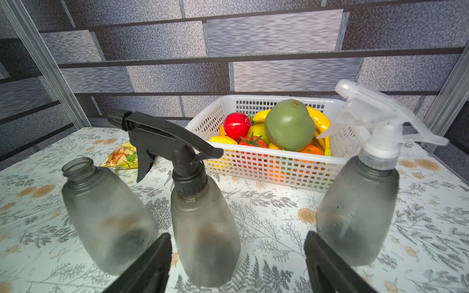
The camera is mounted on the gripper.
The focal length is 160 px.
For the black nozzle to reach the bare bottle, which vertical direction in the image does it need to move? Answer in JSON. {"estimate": "down"}
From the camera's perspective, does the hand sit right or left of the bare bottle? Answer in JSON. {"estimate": "right"}
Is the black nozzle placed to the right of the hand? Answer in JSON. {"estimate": false}
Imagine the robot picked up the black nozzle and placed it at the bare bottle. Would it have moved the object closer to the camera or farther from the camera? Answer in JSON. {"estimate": "farther"}
